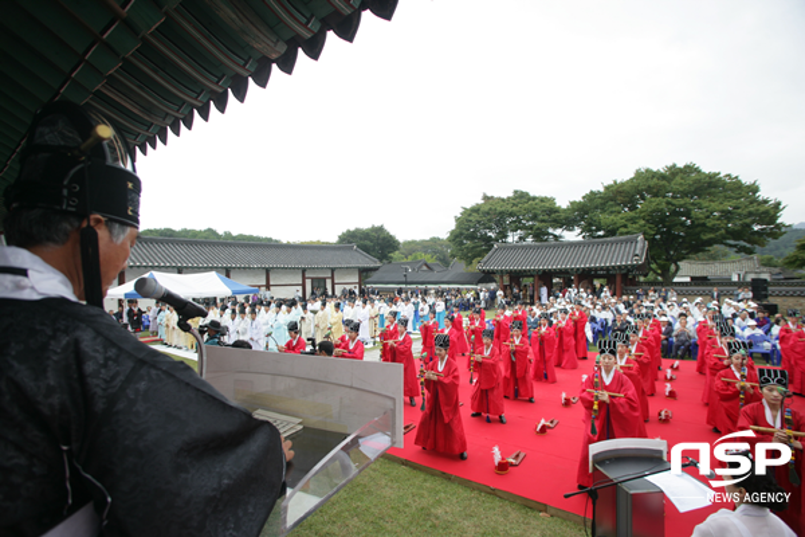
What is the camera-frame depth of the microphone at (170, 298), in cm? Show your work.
Edges: (139, 277), (205, 317)
Physical span across the line of sight ≈ 34.4 cm
Span in pixels = √((205 - 139)² + (317 - 277)²) = 77 px
Focal length ≈ 380 px
Distance from the camera = focal length · physical span / span in pixels = 380 · 34.4 / 77 = 169.8 cm
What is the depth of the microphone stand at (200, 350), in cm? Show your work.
Edges: (180, 315), (205, 376)
Physical span across the line of sight ≈ 32.7 cm
Span in pixels = √((205 - 180)² + (376 - 315)²) = 66 px
Distance from the camera = focal length · physical span / span in pixels = 380 · 32.7 / 66 = 188.3 cm
